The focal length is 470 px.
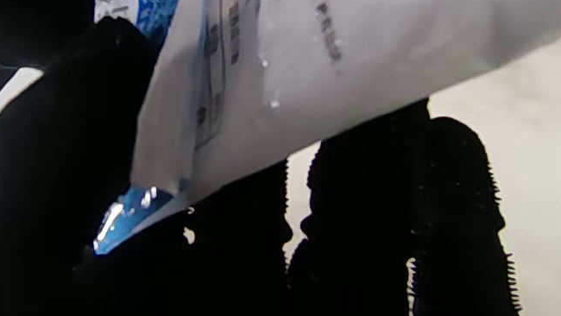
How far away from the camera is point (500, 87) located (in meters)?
0.620

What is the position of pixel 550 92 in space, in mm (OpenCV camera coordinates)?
(306, -79, 595)

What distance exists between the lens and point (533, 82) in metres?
0.605

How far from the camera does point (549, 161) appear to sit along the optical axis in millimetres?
579

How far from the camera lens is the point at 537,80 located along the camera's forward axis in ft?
1.980

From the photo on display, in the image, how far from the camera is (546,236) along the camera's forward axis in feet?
1.843

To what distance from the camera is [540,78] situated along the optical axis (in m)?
0.603

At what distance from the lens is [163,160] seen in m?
0.081

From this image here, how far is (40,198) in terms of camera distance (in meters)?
0.060

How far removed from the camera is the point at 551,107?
591mm
